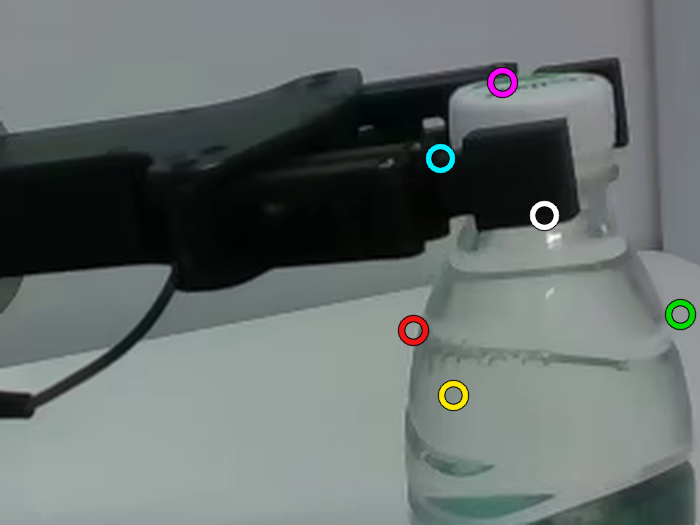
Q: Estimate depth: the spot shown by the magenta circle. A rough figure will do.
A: ~321 millimeters
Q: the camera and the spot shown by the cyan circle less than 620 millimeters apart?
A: yep
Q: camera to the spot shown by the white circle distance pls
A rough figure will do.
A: ~310 millimeters
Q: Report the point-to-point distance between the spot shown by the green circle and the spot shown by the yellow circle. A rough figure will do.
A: ~437 millimeters
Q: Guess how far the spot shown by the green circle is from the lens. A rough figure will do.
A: ~743 millimeters
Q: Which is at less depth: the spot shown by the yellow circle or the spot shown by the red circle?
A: the spot shown by the yellow circle
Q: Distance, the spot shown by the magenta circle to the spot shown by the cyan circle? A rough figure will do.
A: ~21 millimeters
